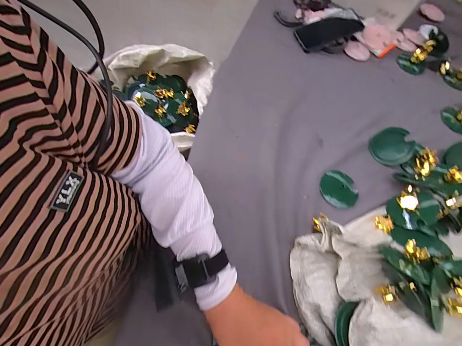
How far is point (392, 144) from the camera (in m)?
0.461
